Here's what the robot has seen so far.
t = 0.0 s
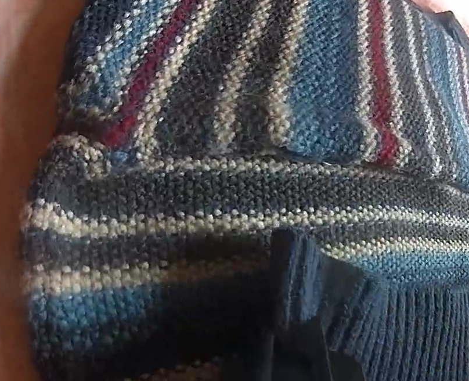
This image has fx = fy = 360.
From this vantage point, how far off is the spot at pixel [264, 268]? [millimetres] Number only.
132

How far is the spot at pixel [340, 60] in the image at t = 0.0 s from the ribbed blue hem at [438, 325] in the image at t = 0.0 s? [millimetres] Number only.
153

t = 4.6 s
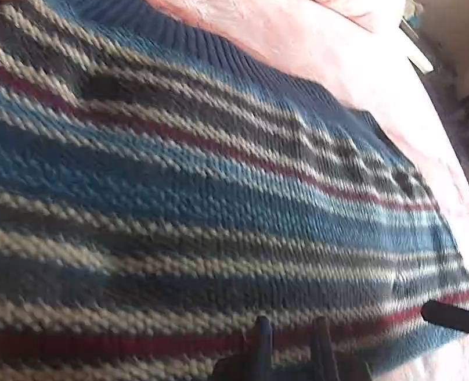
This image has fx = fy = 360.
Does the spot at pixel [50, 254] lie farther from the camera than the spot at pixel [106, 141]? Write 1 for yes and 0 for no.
0

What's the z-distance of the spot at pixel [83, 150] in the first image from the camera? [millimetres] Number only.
111

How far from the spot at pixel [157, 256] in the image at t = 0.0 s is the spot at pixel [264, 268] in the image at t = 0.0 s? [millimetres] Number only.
40

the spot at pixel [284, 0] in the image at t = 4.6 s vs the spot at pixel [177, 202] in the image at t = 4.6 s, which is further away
spot at pixel [284, 0] in the image at t = 4.6 s

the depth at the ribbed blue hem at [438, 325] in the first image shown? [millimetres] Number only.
161

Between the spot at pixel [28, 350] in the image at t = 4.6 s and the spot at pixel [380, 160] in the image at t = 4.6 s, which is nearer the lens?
spot at pixel [28, 350] in the image at t = 4.6 s

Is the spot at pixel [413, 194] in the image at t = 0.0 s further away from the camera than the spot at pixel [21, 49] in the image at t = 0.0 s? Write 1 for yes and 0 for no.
1

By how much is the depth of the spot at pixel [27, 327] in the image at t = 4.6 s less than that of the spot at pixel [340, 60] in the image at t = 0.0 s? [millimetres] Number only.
61

